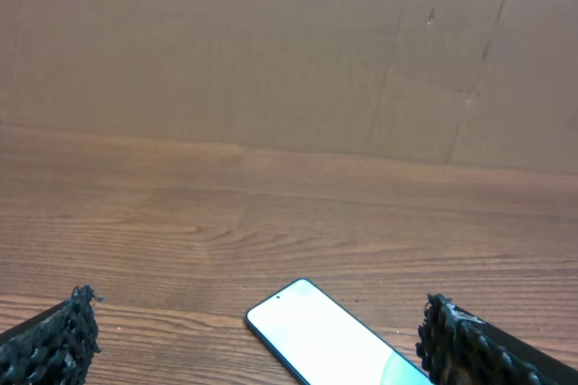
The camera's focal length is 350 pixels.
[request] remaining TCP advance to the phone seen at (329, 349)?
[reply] roughly 12.1cm
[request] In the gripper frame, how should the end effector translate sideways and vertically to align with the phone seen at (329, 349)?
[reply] right 5.2cm and down 15.9cm
